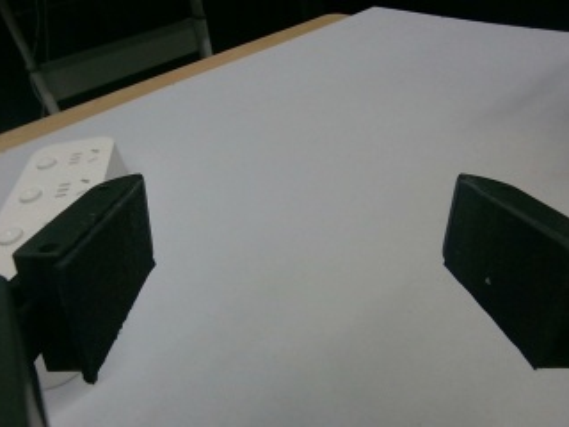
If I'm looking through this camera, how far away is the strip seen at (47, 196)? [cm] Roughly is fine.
Looks like 26cm.
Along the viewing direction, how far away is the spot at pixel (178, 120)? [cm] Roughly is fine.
Estimated at 41cm.
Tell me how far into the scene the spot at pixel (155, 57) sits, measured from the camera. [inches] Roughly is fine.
It's 76in away.
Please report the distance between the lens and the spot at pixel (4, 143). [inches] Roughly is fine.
Somewhere near 17in.
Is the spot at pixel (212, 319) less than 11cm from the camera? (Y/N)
N.
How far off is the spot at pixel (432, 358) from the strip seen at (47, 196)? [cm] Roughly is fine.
Approximately 26cm.
